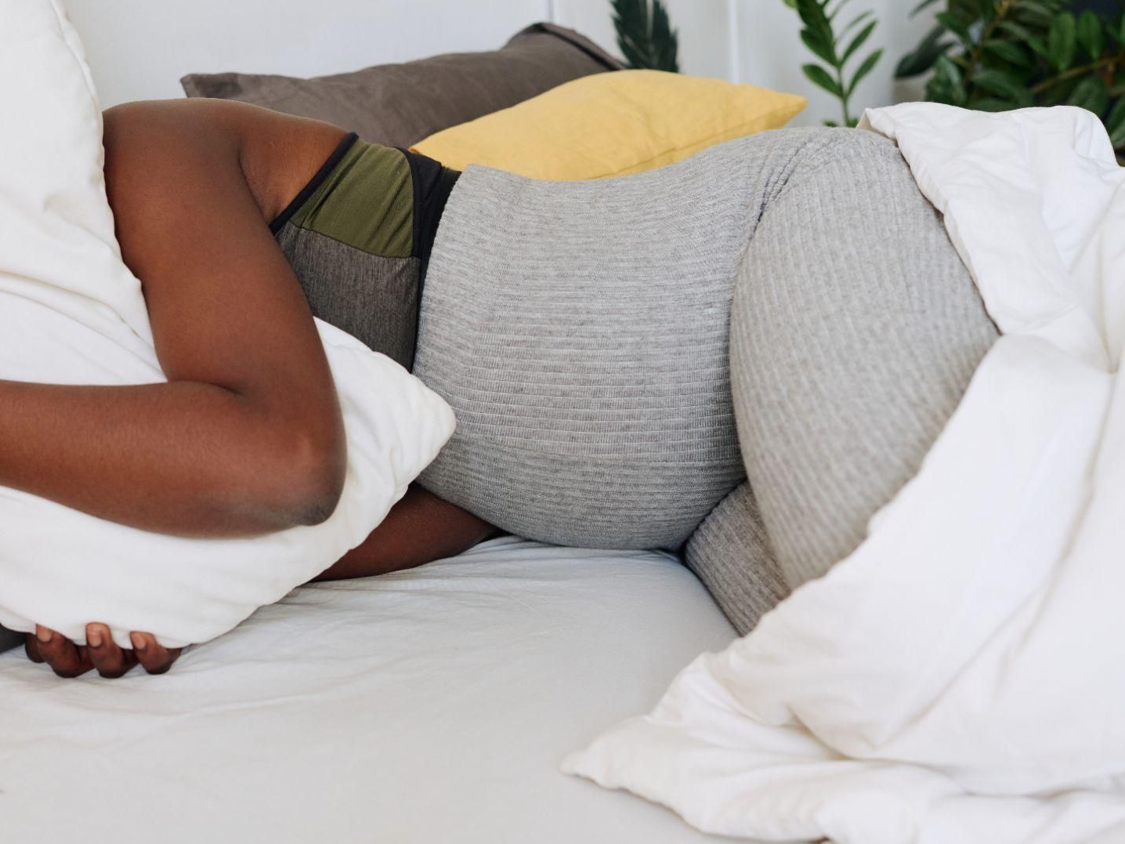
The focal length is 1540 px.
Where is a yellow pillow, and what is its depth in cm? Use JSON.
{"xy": [613, 125], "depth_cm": 172.4}
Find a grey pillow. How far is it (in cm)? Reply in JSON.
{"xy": [420, 87], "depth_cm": 175.4}
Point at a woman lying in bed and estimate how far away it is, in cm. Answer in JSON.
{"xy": [484, 324], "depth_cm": 122.5}
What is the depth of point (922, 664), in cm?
85.3
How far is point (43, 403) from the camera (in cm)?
105.4
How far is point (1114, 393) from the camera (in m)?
0.89
